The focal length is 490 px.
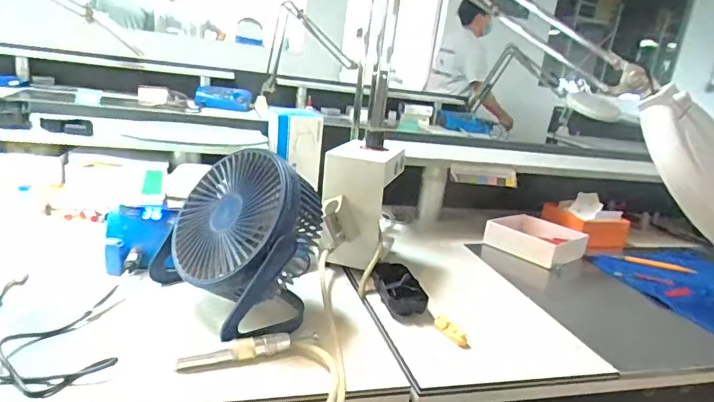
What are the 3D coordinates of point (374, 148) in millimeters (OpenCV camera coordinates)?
(25, -75, 701)

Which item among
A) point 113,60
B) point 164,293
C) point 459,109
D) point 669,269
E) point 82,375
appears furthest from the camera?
point 459,109

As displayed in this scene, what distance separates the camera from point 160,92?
1981mm

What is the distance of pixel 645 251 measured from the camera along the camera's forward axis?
1080mm

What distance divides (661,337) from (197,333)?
2.430 ft

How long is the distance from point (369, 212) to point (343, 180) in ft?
0.18

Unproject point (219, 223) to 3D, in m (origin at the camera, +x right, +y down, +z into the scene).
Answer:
(-0.148, 0.024, 0.532)

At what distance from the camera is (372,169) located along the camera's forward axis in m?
0.63

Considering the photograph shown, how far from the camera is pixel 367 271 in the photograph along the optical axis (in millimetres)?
652

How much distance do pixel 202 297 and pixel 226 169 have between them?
0.15 meters

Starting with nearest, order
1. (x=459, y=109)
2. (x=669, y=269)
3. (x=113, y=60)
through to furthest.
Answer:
(x=669, y=269) → (x=113, y=60) → (x=459, y=109)

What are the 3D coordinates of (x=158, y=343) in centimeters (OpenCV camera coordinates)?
(-19.5, 13.9, 48.4)

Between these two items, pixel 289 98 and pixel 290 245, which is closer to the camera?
pixel 290 245

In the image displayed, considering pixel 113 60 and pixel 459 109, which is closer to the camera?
pixel 113 60

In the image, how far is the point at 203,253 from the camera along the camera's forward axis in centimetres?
53.0

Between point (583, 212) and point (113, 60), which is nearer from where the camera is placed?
point (583, 212)

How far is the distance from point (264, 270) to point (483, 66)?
99.57 inches

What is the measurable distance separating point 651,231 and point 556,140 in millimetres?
1607

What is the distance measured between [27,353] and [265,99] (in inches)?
72.46

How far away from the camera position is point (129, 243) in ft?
2.05

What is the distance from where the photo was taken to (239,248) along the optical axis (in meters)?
0.50

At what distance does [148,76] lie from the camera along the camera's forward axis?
7.041ft

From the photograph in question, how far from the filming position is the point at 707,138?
1.975ft
